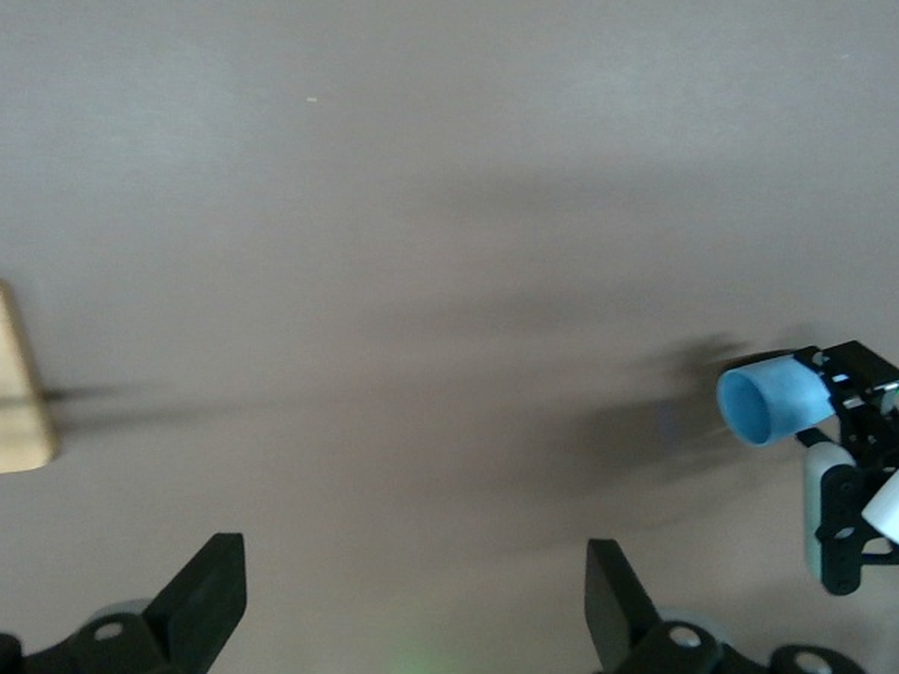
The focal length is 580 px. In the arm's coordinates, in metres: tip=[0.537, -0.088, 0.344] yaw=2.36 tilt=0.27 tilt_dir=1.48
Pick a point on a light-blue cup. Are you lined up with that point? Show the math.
Light-blue cup: at (772, 399)
Spot straight below the gripper: (368, 309)
Error right in the picture ≈ 0.338 m
Error up in the picture ≈ -0.081 m
Picture right, in the arm's axes = (cos(yaw), sin(yaw)) = (cos(2.36), sin(2.36)) = (-0.710, 0.704)
Picture up, in the arm's axes = (-sin(yaw), cos(yaw)) = (-0.704, -0.710)
Move = error right * picture right + error up * picture up = 0.338 * (-0.710, 0.704) + (-0.081) * (-0.704, -0.710) = (-0.183, 0.295) m
Target = tip + move = (0.537, -0.088) + (-0.183, 0.295) = (0.354, 0.207) m
Length of the move = sqrt((-0.183)^2 + 0.295^2) = 0.347 m
Lined up (within 0.02 m)? 0.347 >= 0.02, so no
